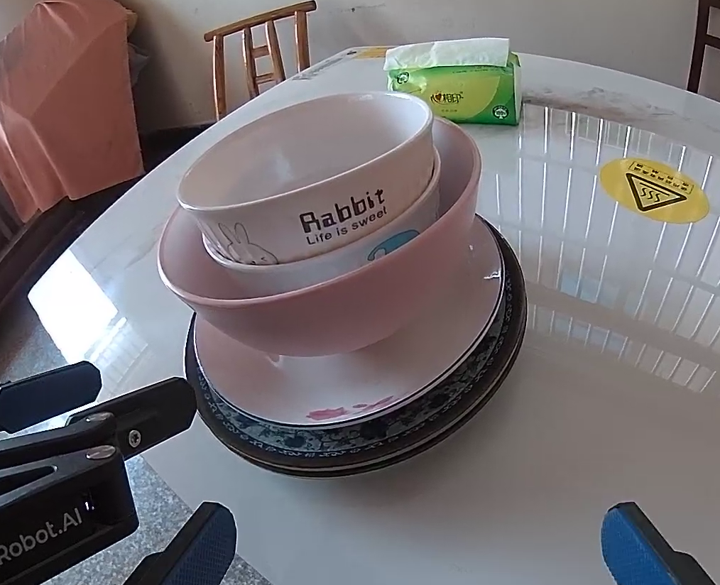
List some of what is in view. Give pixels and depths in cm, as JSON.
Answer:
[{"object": "wide bowl", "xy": [306, 316], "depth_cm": 15.0}, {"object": "round sticker", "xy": [654, 190], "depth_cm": 29.8}, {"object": "tissue pack", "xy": [456, 86], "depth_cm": 39.2}, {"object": "tabletop", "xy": [633, 394], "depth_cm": 18.9}]

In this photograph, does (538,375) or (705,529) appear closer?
(705,529)

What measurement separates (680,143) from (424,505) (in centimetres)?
42.9

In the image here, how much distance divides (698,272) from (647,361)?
0.094 meters

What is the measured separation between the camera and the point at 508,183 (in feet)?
1.101

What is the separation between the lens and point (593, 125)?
38.7 cm

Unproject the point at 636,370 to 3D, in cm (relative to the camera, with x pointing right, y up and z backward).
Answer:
(14.7, -3.7, -19.7)

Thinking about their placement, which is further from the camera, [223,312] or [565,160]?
[565,160]

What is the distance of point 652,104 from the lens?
0.417m

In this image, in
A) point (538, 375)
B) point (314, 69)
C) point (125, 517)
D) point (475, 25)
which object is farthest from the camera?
point (475, 25)

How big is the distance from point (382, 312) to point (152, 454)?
0.607ft

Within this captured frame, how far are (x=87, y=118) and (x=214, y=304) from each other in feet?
7.068

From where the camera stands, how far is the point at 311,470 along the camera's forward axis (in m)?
0.178

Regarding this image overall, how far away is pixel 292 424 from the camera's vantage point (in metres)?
0.183

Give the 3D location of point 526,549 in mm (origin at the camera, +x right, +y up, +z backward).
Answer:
(70, -108, -154)

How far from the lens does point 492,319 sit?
19.1cm

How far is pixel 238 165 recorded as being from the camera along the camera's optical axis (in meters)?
0.215

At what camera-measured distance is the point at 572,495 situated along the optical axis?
0.538ft
